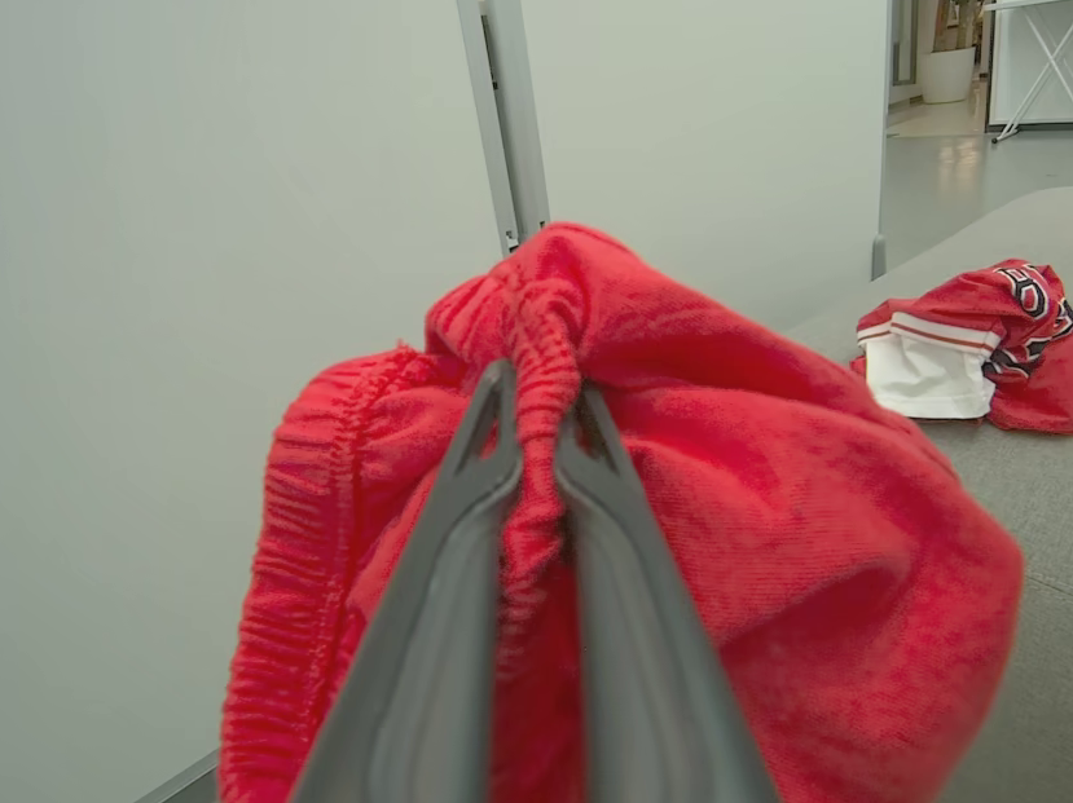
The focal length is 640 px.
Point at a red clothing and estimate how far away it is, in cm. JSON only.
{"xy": [985, 348], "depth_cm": 45.6}
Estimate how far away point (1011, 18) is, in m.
3.206
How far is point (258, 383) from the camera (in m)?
0.609
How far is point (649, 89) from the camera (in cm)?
85.7
